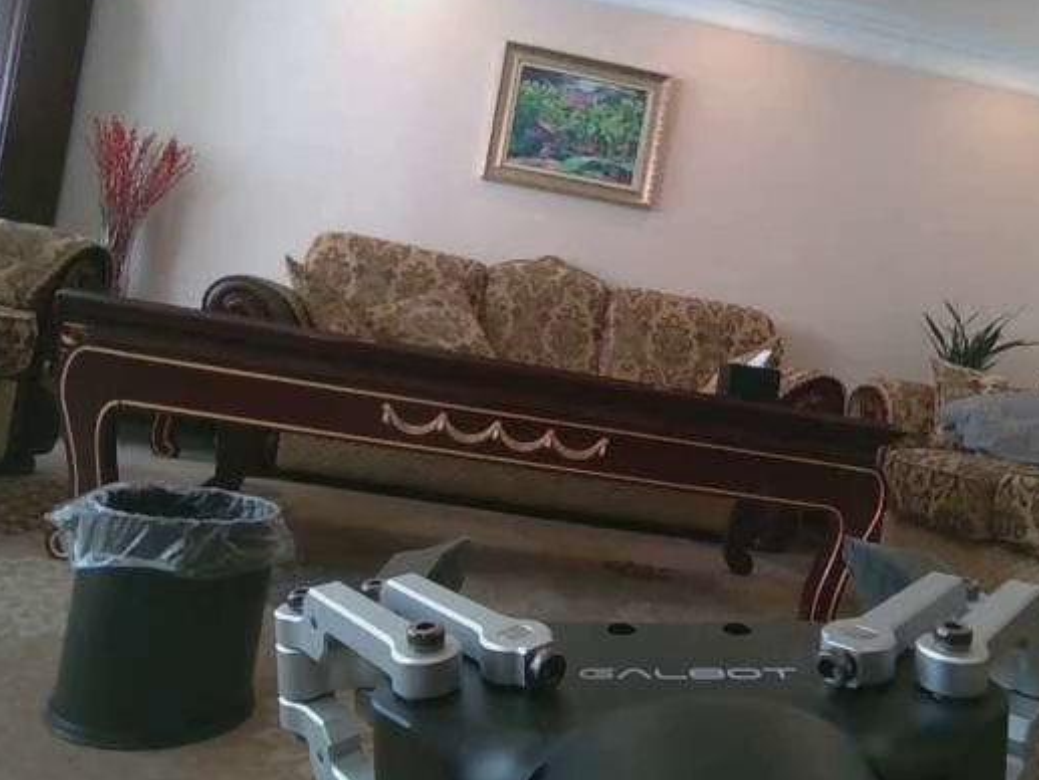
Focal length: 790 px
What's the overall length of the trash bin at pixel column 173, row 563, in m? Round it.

0.33 meters

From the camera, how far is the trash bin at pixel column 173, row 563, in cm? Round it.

88 centimeters

